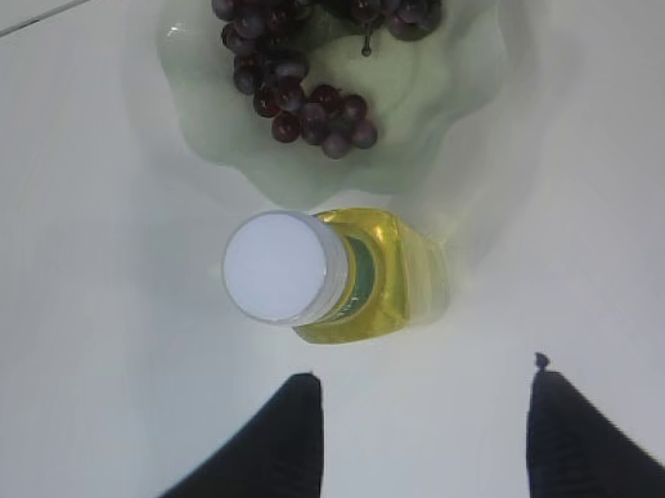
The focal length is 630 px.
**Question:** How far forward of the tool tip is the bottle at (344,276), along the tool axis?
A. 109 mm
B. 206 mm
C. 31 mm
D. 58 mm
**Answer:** A.

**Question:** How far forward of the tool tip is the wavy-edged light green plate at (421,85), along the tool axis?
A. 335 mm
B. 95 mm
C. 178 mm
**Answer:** A.

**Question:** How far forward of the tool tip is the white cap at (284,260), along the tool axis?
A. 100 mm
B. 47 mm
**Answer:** A.

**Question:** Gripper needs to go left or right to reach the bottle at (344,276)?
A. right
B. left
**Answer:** B.

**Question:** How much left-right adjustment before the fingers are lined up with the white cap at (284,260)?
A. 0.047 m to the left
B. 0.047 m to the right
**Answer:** A.

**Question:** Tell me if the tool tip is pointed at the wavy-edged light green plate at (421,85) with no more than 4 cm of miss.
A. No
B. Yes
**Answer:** B.

